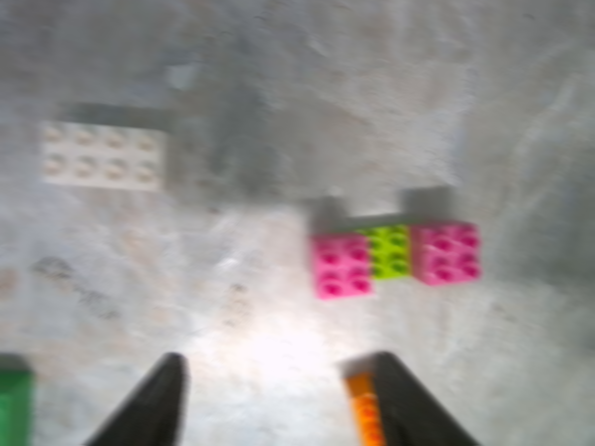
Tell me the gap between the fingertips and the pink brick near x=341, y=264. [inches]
3.0 inches
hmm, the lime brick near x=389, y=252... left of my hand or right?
right
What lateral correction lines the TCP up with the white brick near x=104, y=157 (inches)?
left: 3.9 inches
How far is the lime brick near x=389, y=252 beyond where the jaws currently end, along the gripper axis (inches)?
3.4 inches
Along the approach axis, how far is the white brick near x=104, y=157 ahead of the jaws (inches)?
3.5 inches
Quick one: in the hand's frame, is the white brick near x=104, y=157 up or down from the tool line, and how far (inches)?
up: 1.7 inches
